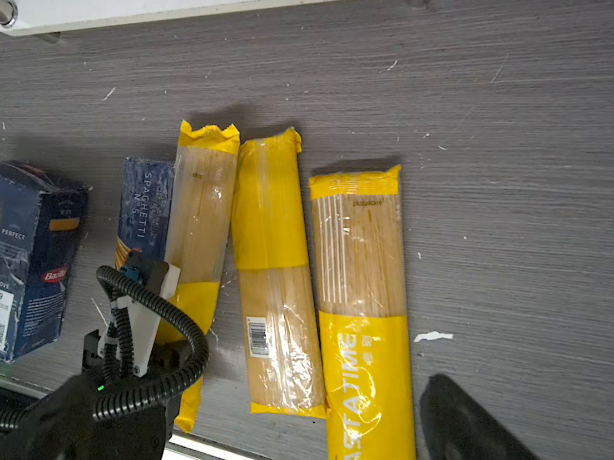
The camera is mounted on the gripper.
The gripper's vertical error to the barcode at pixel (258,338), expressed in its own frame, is 216 mm down.
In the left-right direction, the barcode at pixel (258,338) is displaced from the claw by 10 mm to the left.
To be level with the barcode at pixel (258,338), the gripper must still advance 209 mm.
